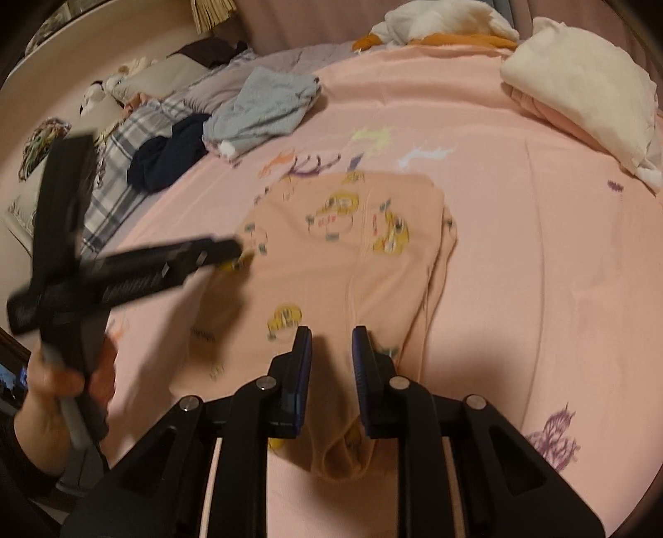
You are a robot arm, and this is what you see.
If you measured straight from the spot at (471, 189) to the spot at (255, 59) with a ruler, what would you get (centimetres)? 107.4 centimetres.
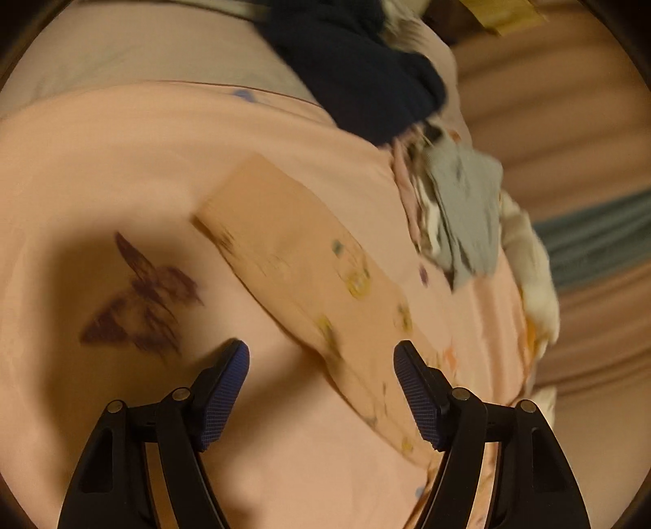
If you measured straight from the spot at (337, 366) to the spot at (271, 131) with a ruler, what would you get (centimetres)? 15.4 centimetres.
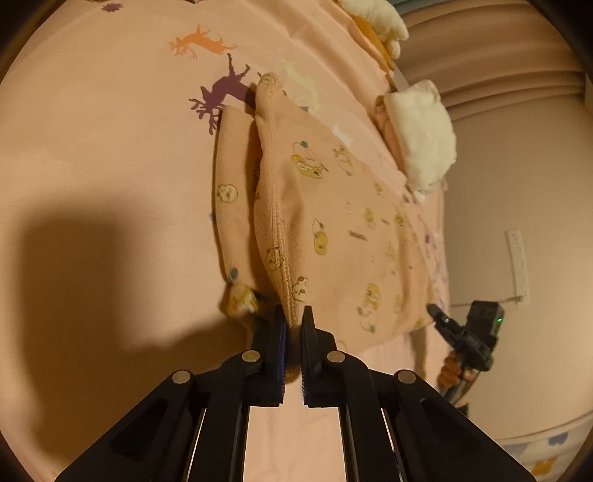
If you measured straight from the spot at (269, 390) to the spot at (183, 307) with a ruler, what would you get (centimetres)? 5.7 centimetres.
